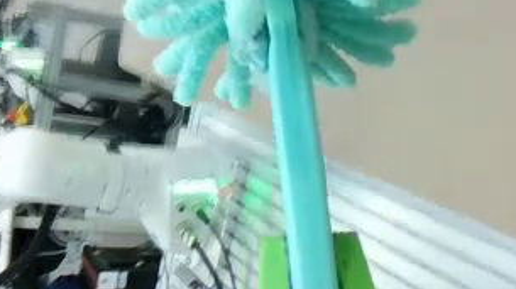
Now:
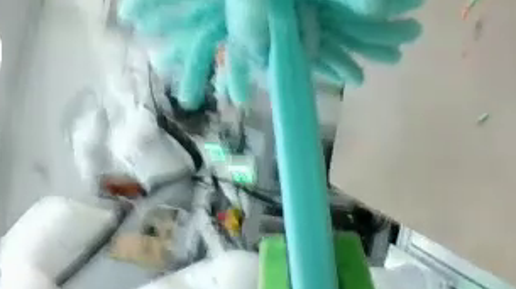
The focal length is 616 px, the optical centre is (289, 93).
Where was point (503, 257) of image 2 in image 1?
hidden
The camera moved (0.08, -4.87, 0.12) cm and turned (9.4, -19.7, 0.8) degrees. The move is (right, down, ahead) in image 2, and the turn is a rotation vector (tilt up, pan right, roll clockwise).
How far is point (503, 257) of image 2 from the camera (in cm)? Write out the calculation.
Match in image 1: hidden, so can't triangulate
Depth by eye ~ 73.7 cm
